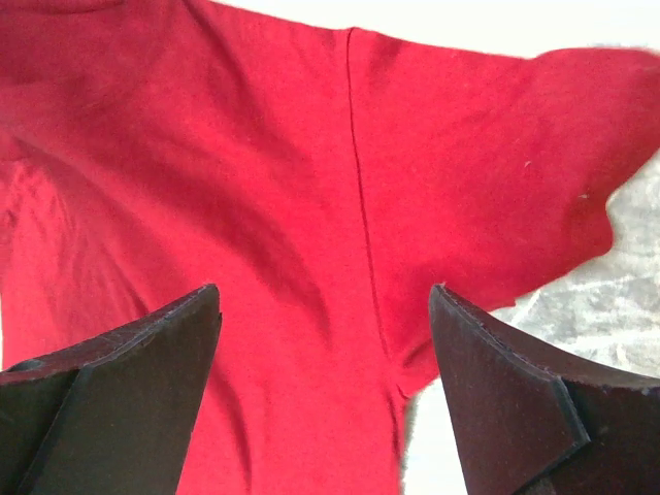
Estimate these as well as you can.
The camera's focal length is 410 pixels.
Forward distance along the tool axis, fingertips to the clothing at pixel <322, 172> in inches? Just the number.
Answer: 4.8
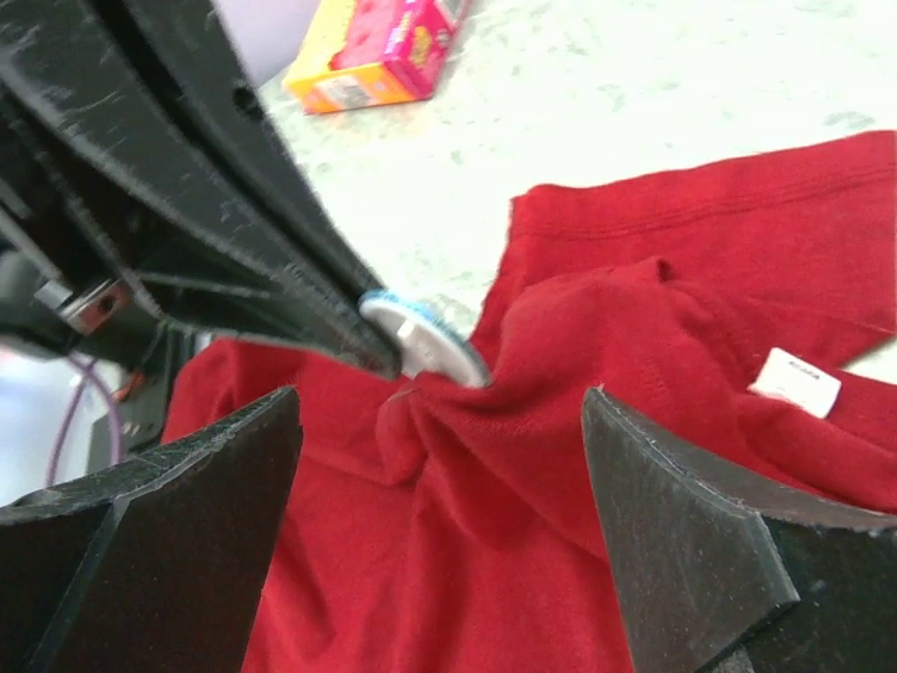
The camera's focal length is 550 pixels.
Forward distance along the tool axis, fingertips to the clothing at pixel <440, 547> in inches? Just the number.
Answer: 0.4
